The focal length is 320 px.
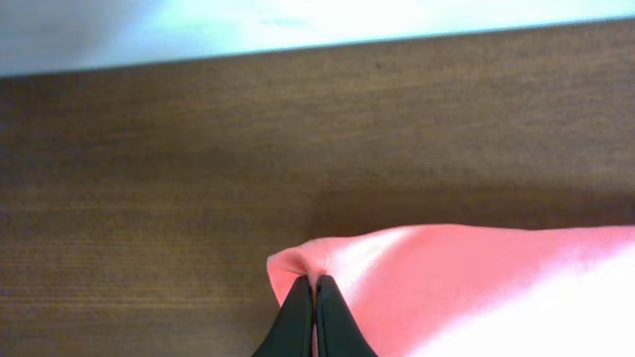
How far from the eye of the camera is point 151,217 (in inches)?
7.36

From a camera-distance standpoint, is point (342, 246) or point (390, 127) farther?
point (390, 127)

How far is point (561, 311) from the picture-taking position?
0.156 m

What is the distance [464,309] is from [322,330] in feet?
0.394

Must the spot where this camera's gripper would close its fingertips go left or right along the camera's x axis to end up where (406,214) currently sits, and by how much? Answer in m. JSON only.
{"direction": "right", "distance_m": 0.049}

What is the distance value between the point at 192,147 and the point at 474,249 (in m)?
0.166

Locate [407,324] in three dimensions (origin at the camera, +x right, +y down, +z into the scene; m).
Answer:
(0.043, 0.071, 0.155)

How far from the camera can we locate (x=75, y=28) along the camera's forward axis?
0.555 feet

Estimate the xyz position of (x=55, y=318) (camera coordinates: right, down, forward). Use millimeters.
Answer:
(-150, 80, 181)

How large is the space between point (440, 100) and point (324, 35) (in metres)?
0.077

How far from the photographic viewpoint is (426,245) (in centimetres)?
16.1

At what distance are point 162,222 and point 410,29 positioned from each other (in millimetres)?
184

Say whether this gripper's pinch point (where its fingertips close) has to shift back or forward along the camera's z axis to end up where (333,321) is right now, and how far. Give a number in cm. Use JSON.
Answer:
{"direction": "back", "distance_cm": 2.9}

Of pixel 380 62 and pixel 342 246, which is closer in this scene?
pixel 342 246

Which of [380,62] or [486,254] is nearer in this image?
[486,254]

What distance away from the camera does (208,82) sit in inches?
7.80

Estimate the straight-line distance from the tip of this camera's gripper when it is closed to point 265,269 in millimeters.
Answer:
89

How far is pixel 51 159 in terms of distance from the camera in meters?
0.197

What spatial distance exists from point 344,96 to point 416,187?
0.067 metres

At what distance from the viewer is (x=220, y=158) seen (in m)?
0.190

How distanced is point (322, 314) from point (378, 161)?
12.5 cm

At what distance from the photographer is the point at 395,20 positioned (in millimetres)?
181

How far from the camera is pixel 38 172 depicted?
19.6 cm

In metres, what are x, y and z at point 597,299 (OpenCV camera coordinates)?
(0.136, 0.059, 0.155)

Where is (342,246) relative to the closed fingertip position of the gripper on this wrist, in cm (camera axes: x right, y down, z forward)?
(1.3, -0.1, 6.2)
